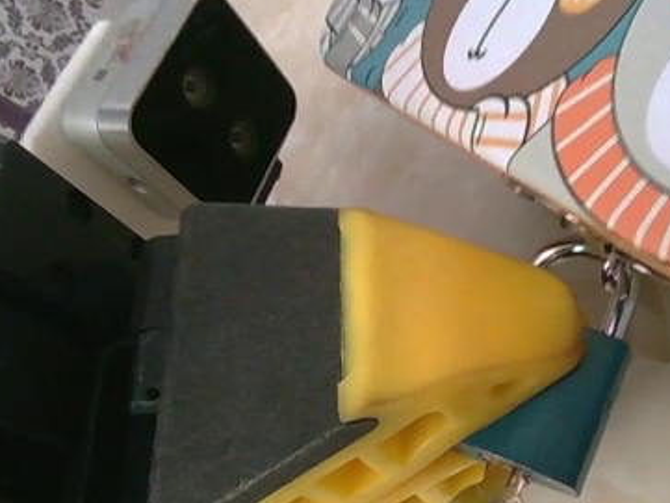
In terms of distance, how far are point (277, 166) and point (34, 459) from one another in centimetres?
9.8

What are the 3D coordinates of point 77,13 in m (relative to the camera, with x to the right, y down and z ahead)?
(-0.212, -0.197, 0.649)

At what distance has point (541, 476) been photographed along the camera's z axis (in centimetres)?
10.7

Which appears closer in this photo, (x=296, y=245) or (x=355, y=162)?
(x=296, y=245)

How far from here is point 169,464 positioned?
104 millimetres

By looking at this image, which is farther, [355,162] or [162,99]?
[355,162]

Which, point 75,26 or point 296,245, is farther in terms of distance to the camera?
point 75,26

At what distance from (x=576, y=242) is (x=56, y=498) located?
127 millimetres

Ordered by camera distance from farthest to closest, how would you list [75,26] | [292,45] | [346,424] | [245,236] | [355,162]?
[75,26], [292,45], [355,162], [245,236], [346,424]

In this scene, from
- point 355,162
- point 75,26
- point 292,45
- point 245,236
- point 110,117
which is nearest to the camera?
point 245,236

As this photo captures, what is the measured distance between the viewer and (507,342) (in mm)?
101

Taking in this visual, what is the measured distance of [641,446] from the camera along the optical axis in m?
0.148

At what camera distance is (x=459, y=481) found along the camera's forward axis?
0.124 m

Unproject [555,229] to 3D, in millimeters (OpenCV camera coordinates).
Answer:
(59, -6, 191)

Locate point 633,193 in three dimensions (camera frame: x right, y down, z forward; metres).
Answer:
(0.036, -0.007, 0.084)

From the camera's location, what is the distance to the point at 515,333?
0.336 ft

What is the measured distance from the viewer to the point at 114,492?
4.80 inches

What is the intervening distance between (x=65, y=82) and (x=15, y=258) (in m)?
0.062

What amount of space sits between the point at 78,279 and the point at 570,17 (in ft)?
0.296

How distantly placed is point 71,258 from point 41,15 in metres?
0.573

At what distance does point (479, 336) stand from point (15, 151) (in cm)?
8.1

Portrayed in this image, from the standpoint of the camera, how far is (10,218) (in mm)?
121

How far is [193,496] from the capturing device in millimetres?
100
